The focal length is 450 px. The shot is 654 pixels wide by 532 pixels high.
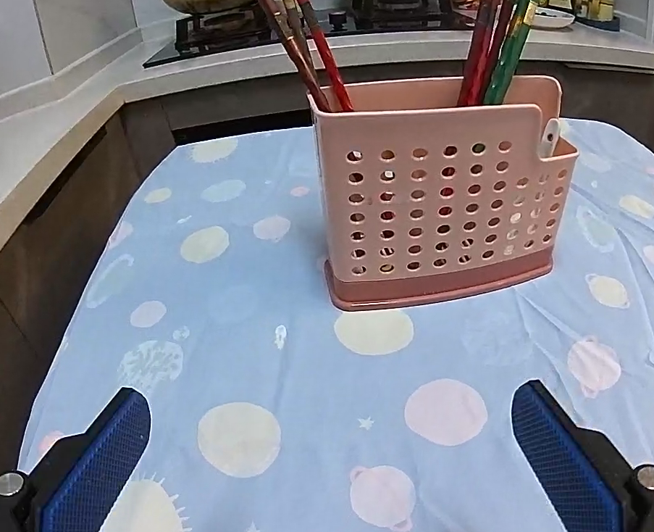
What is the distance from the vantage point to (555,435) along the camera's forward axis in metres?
0.086

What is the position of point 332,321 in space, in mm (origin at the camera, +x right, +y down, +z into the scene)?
(4, 39, 313)

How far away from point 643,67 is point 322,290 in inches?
38.87

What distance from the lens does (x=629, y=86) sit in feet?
2.678

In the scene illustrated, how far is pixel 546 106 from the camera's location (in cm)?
29.5

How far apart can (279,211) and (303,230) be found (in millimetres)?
42

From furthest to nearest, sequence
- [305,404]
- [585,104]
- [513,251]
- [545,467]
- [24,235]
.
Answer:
[585,104]
[24,235]
[513,251]
[305,404]
[545,467]

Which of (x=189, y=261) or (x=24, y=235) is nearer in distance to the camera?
(x=189, y=261)

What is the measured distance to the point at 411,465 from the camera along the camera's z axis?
0.224 m

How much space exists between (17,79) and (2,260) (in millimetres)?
543

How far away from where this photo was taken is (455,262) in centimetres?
30.5

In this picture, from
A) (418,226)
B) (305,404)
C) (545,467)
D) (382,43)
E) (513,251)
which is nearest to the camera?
(545,467)

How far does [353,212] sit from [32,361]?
1.471 feet

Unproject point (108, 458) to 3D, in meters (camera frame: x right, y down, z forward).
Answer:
(-0.049, 0.044, 0.085)

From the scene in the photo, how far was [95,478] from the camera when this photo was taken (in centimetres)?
7.9

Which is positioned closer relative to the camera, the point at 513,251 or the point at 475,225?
the point at 475,225

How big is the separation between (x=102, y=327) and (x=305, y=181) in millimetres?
255

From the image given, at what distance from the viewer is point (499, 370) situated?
26.7 centimetres

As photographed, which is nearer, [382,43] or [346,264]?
[346,264]

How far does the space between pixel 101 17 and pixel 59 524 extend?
3.995 ft

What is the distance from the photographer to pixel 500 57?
271 mm

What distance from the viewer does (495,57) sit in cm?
27.2

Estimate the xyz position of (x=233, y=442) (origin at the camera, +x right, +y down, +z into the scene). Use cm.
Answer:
(-5.4, 10.3, 24.3)
